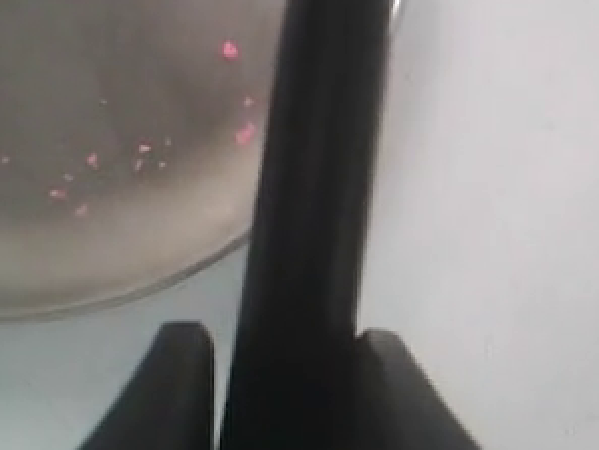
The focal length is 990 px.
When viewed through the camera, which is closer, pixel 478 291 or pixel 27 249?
pixel 27 249

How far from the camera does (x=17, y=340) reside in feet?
0.875

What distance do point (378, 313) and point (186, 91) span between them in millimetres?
100

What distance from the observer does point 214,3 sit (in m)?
0.298

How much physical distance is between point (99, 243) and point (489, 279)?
0.503 feet

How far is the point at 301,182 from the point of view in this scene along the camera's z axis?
11.9 centimetres

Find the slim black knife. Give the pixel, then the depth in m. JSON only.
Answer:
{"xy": [307, 212], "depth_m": 0.118}

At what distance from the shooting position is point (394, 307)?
0.337m

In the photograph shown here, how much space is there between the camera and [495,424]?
1.176 feet

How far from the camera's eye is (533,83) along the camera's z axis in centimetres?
38.1

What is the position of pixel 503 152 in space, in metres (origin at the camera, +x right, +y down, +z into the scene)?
(0.076, -0.027, 0.370)

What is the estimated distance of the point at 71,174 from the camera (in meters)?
0.270

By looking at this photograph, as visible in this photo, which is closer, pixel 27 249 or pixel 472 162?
pixel 27 249

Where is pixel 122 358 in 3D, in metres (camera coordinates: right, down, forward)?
(-0.050, 0.037, 0.282)

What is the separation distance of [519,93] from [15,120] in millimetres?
196

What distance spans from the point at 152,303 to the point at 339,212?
0.582ft

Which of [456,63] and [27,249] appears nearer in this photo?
[27,249]

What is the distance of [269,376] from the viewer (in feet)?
0.377
